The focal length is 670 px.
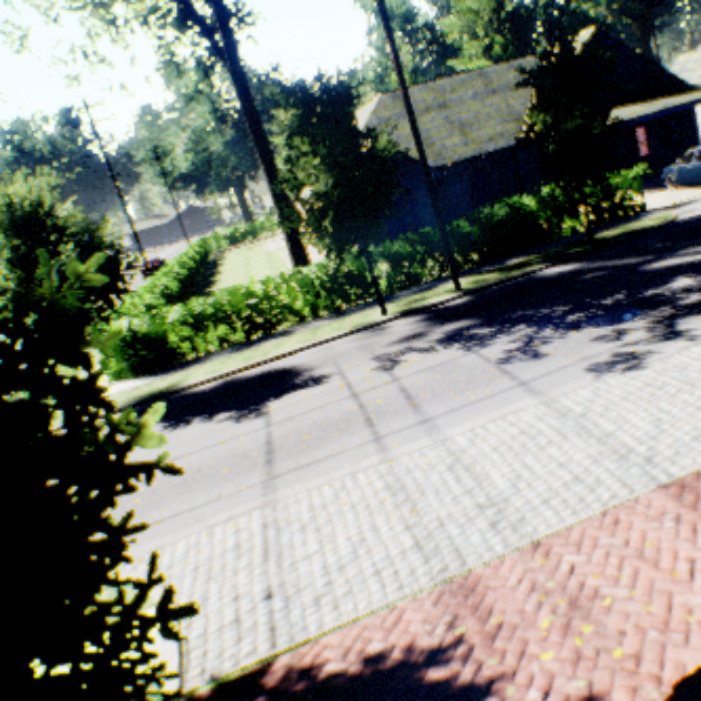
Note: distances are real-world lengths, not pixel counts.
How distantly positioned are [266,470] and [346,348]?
6.74 metres

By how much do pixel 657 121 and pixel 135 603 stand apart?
119 feet

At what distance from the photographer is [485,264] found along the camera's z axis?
22.8 m

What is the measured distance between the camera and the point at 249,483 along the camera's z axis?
37.3ft

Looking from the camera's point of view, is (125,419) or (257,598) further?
(257,598)

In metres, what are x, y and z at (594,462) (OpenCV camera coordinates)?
(3.12, 1.42, 8.33)

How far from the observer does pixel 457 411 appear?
11.4 m

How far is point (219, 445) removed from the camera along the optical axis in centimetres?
1367

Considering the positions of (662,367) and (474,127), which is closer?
(662,367)

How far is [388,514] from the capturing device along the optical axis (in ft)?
28.8

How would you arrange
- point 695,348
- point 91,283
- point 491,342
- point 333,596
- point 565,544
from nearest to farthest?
point 91,283
point 565,544
point 333,596
point 695,348
point 491,342

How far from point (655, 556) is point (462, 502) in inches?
110

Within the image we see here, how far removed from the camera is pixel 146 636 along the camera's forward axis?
15.5 feet

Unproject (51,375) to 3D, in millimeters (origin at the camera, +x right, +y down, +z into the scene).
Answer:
(-2226, 178, 5479)

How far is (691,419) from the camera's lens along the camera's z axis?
848cm

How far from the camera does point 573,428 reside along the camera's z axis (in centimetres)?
929

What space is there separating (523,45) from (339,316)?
5464 cm

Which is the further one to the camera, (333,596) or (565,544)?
(333,596)

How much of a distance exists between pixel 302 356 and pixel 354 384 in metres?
4.14

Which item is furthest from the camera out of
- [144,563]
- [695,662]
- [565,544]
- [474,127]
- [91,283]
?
[474,127]

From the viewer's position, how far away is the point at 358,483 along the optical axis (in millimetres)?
10019

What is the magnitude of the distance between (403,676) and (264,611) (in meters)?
2.38

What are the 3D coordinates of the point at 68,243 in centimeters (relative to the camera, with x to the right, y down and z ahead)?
(-718, -282, 1847)
